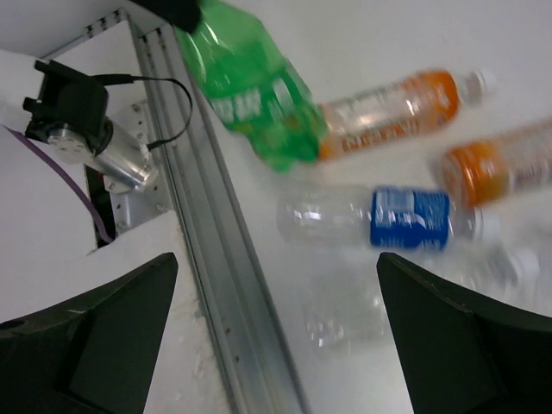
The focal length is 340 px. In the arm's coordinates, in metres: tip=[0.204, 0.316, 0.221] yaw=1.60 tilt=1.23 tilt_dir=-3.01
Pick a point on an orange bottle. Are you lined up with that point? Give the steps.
Orange bottle: at (410, 107)
Spot straight below the gripper: (334, 308)
Error right in the image ~ 0.098 m
Error up in the image ~ 0.191 m
Image right, in the arm's axes = (cos(yaw), sin(yaw)) = (cos(1.60), sin(1.60)) = (-0.029, 1.000)
Image up, in the arm's axes = (-sin(yaw), cos(yaw)) = (-1.000, -0.029)
Move = error right * image right + error up * image up = 0.098 * (-0.029, 1.000) + 0.191 * (-1.000, -0.029) = (-0.194, 0.092) m
Goal = tip + move = (0.204, 0.316) + (-0.194, 0.092) = (0.010, 0.408) m
Length of the move = sqrt((-0.194)**2 + 0.092**2) = 0.215 m
Lined up (within 0.02 m)? 0.215 >= 0.02, so no
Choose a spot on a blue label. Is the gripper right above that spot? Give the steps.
Blue label: at (409, 216)
Spot straight below the gripper: (334, 308)
Error right in the image ~ 0.079 m
Error up in the image ~ 0.074 m
Image right, in the arm's axes = (cos(yaw), sin(yaw)) = (cos(1.60), sin(1.60)) = (-0.029, 1.000)
Image up, in the arm's axes = (-sin(yaw), cos(yaw)) = (-1.000, -0.029)
Move = error right * image right + error up * image up = 0.079 * (-0.029, 1.000) + 0.074 * (-1.000, -0.029) = (-0.076, 0.077) m
Goal = tip + move = (0.204, 0.316) + (-0.076, 0.077) = (0.128, 0.393) m
Length of the move = sqrt((-0.076)**2 + 0.077**2) = 0.108 m
Lined up (within 0.02 m)? 0.108 >= 0.02, so no
